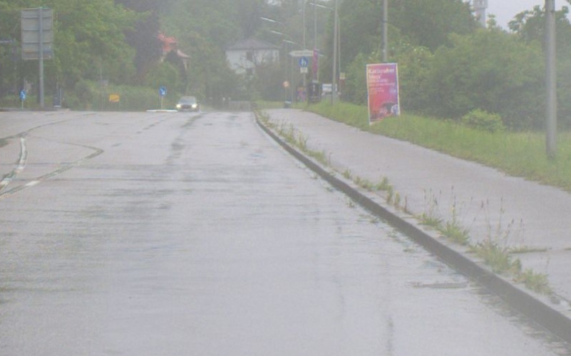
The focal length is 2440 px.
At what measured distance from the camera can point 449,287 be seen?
59.6ft

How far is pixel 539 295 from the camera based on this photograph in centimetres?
1613

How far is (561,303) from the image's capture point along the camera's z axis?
15.5 m

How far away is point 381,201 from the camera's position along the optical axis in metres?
29.6

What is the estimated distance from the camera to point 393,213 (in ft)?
90.0

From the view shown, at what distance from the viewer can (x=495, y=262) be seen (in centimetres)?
1867
